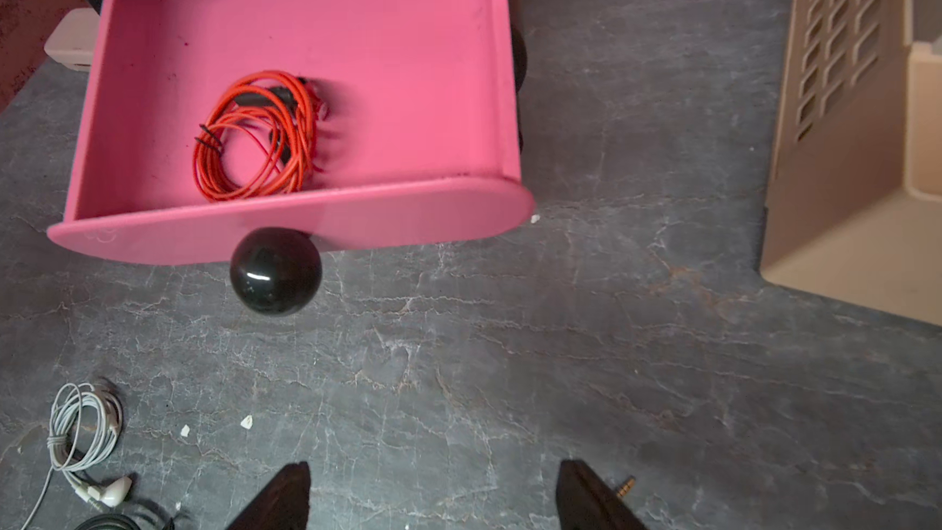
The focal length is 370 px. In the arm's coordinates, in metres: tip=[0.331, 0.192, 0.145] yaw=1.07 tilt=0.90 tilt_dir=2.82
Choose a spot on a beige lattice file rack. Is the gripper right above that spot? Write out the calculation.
Beige lattice file rack: at (858, 245)
Going straight down, the gripper lands at: (476, 466)
Offset right in the image ≈ 0.182 m
Offset up in the image ≈ 0.089 m
Image right, in the arm's axes = (cos(yaw), sin(yaw)) = (cos(1.07), sin(1.07)) = (0.480, 0.877)
Image up, in the arm's axes = (-sin(yaw), cos(yaw)) = (-0.877, 0.480)
Move = offset right · image right + offset up · image up = 0.182 · (0.480, 0.877) + 0.089 · (-0.877, 0.480) = (0.009, 0.202) m
New position = tip + move = (0.331, 0.192) + (0.009, 0.202) = (0.340, 0.394) m
Length of the move = √(0.009² + 0.202²) = 0.202 m
Lined up (within 0.02 m)? 0.202 ≥ 0.02, so no
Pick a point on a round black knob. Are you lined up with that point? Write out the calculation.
Round black knob: at (274, 265)
Going straight down, the gripper lands at: (476, 466)
Offset right in the image ≈ -0.049 m
Offset up in the image ≈ 0.059 m
Image right, in the arm's axes = (cos(yaw), sin(yaw)) = (cos(1.07), sin(1.07)) = (0.480, 0.877)
Image up, in the arm's axes = (-sin(yaw), cos(yaw)) = (-0.877, 0.480)
Move = offset right · image right + offset up · image up = -0.049 · (0.480, 0.877) + 0.059 · (-0.877, 0.480) = (-0.075, -0.015) m
New position = tip + move = (0.331, 0.192) + (-0.075, -0.015) = (0.256, 0.177) m
Length of the move = √((-0.075)² + (-0.015)²) = 0.076 m
Lined up (within 0.02 m)? 0.076 ≥ 0.02, so no
